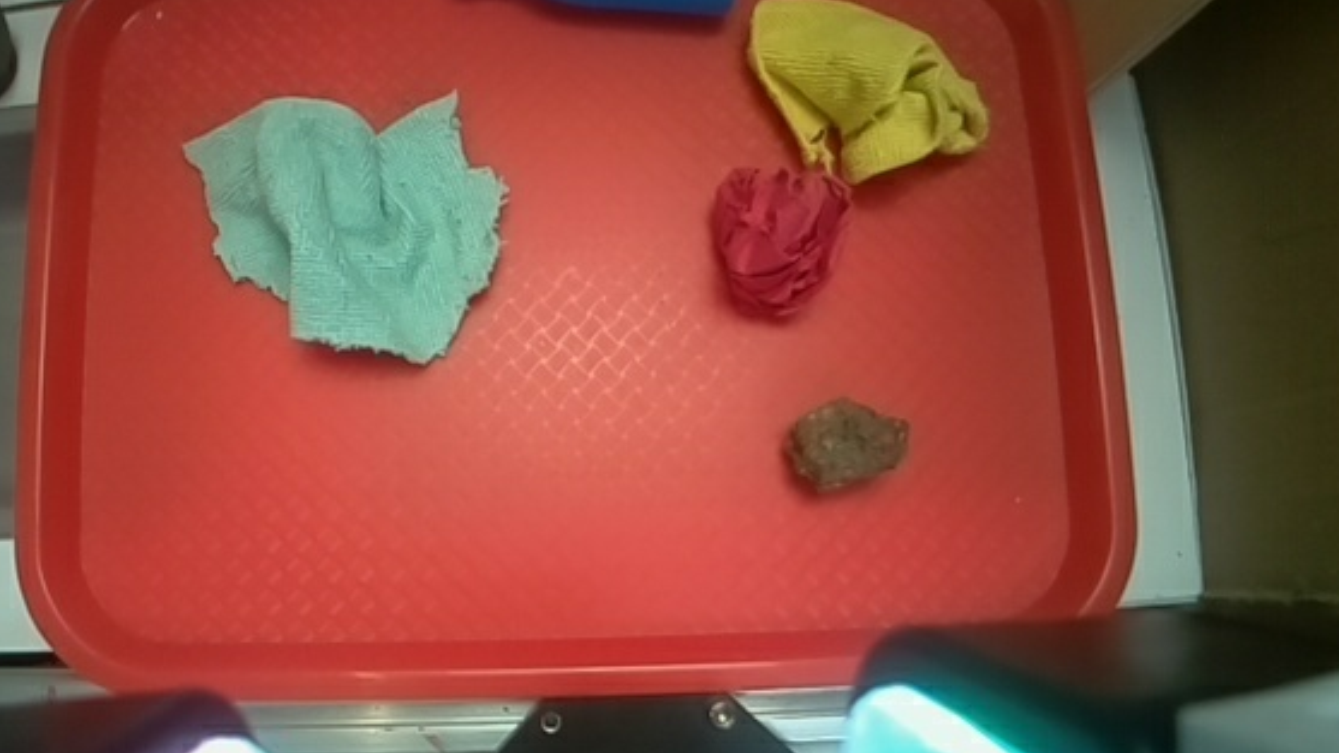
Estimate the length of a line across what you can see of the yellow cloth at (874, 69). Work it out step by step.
Real size ≈ 5.8 cm
Edges: (787, 121), (930, 37)
Apparent size = √((930 - 787)² + (121 - 37)²) = 166 px
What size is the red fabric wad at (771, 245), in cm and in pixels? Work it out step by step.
Real size ≈ 5.6 cm
Edges: (753, 317), (790, 170)
Apparent size = √((790 - 753)² + (317 - 170)²) = 152 px
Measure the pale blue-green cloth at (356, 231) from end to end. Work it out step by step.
Real size ≈ 11.4 cm
Edges: (217, 235), (498, 228)
Apparent size = √((498 - 217)² + (235 - 228)²) = 281 px
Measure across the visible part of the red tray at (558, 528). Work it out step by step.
Real size ≈ 42.6 cm
Edges: (26, 310), (1110, 293)
Apparent size = √((1110 - 26)² + (310 - 293)²) = 1084 px
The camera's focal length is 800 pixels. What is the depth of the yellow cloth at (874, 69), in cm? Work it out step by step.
Depth = focal length · real size / apparent size = 800 · 5.8 / 166 = 28.0 cm
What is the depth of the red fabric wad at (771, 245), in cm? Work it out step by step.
Depth = focal length · real size / apparent size = 800 · 5.6 / 152 = 29.5 cm
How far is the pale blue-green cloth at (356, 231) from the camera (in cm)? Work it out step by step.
Depth = focal length · real size / apparent size = 800 · 11.4 / 281 = 32.5 cm
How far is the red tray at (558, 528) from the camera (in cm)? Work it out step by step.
Depth = focal length · real size / apparent size = 800 · 42.6 / 1084 = 31.4 cm
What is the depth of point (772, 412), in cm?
30.7
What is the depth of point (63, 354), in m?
0.307
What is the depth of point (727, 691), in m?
0.289
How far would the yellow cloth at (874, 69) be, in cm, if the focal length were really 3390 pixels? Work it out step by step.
Depth = focal length · real size / apparent size = 3390 · 5.8 / 166 = 118.4 cm
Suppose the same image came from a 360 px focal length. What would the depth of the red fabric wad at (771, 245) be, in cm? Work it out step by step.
Depth = focal length · real size / apparent size = 360 · 5.6 / 152 = 13.3 cm
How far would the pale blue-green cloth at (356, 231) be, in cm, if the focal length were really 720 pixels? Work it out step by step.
Depth = focal length · real size / apparent size = 720 · 11.4 / 281 = 29.2 cm
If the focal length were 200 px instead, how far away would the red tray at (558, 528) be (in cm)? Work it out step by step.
Depth = focal length · real size / apparent size = 200 · 42.6 / 1084 = 7.9 cm
